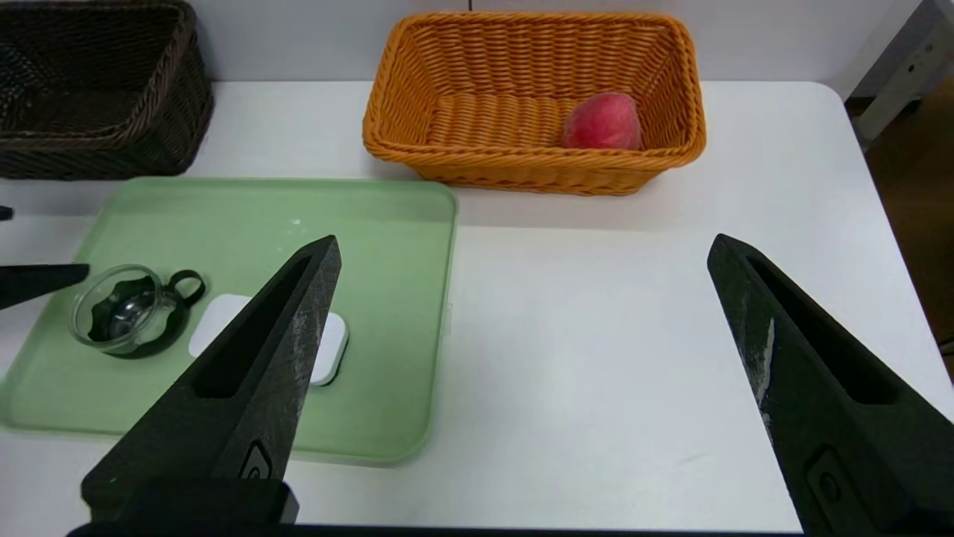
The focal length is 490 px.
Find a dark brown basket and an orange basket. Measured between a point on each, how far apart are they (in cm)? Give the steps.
Dark brown basket: pixel (104, 80), depth ≈ 58.9 cm
Orange basket: pixel (485, 79), depth ≈ 54.1 cm
Difference in the image plane ≈ 46.9 cm
Depth difference = 58.9 − 54.1 = 4.8 cm
Distance = √(difference in the image plane² + depth difference²) = √(46.9² + 4.8²) = 47.1 cm
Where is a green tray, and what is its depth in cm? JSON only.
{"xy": [223, 228], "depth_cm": 49.2}
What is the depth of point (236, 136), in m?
0.561
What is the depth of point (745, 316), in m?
0.102
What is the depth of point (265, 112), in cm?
57.7
